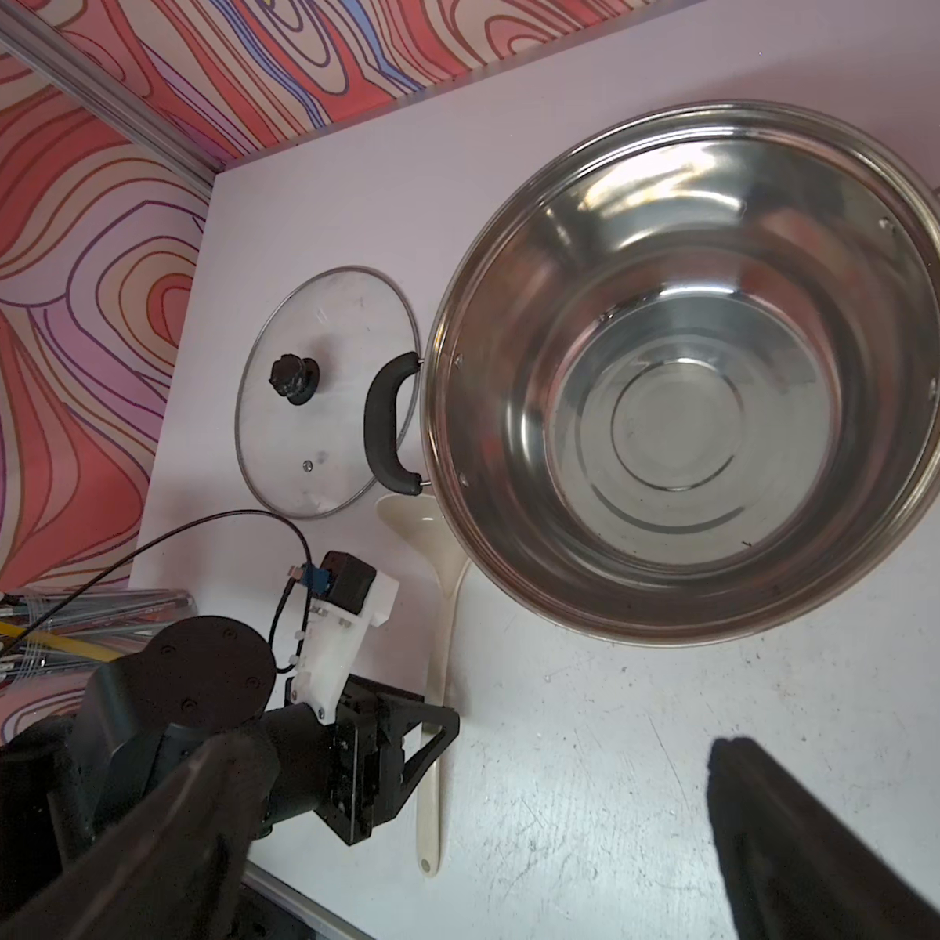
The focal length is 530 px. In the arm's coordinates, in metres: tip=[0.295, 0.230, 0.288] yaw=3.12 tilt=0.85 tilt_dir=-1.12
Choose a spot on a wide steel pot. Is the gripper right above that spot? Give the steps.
Wide steel pot: pixel (701, 370)
Going straight down, the gripper lands at: (694, 667)
Gap right in the image ≈ 0.021 m
Gap up in the image ≈ 0.183 m
Image right, in the arm's axes = (cos(yaw), sin(yaw)) = (cos(3.12), sin(3.12)) = (-1.000, 0.022)
Image up, in the arm's axes = (-sin(yaw), cos(yaw)) = (-0.022, -1.000)
Move = gap right × image right + gap up × image up = 0.021 × (-1.000, 0.022) + 0.183 × (-0.022, -1.000) = (-0.025, -0.183) m
Goal = tip + move = (0.295, 0.230) + (-0.025, -0.183) = (0.270, 0.047) m
Length of the move = √((-0.025)² + (-0.183)²) = 0.185 m
Lined up (within 0.02 m)? 0.185 ≥ 0.02, so no
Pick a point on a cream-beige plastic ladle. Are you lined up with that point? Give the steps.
Cream-beige plastic ladle: pixel (409, 514)
Going straight down, the gripper lands at: (694, 667)
Gap right in the image ≈ -0.227 m
Gap up in the image ≈ 0.110 m
Image right, in the arm's axes = (cos(yaw), sin(yaw)) = (cos(3.12), sin(3.12)) = (-1.000, 0.022)
Image up, in the arm's axes = (-sin(yaw), cos(yaw)) = (-0.022, -1.000)
Move = gap right × image right + gap up × image up = -0.227 × (-1.000, 0.022) + 0.110 × (-0.022, -1.000) = (0.225, -0.115) m
Goal = tip + move = (0.295, 0.230) + (0.225, -0.115) = (0.520, 0.115) m
Length of the move = √(0.225² + (-0.115)²) = 0.253 m
Lined up (within 0.02 m)? 0.253 ≥ 0.02, so no
